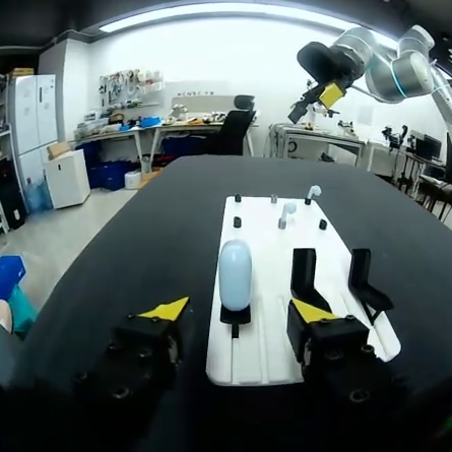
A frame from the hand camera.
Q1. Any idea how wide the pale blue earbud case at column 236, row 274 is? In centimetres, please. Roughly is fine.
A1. 2

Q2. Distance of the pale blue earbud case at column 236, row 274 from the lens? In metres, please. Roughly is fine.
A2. 0.14

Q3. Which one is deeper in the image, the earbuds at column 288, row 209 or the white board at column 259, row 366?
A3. earbuds

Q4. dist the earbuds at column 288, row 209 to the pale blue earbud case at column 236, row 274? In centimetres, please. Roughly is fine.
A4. 16

